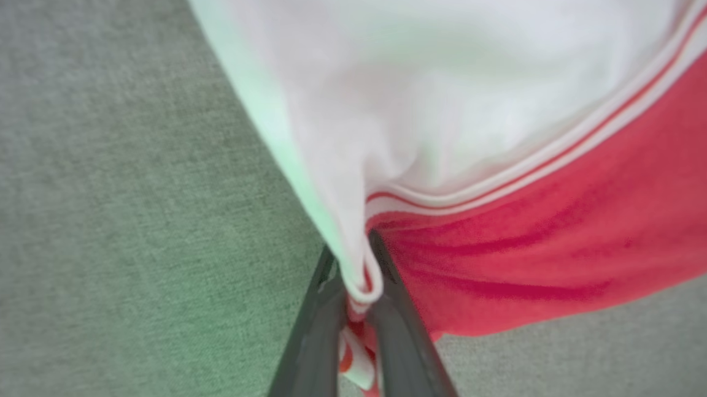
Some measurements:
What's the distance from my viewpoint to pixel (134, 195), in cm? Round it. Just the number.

9

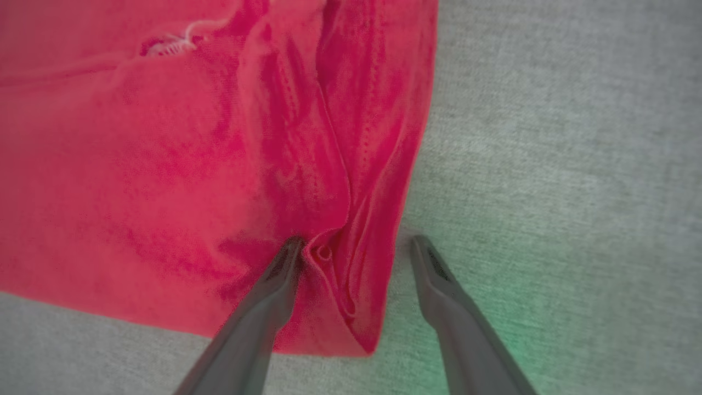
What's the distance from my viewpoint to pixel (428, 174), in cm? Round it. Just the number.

9

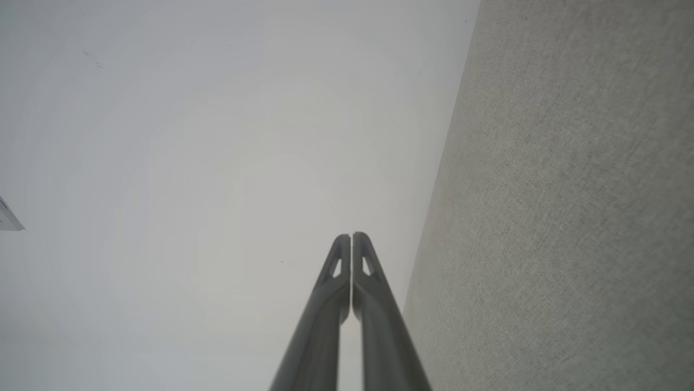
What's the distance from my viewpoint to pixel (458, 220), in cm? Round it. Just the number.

31

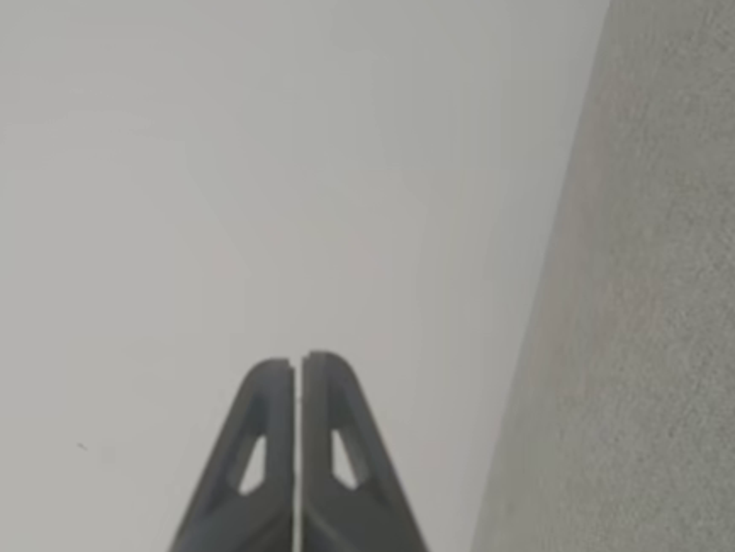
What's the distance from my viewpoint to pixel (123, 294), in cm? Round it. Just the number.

58

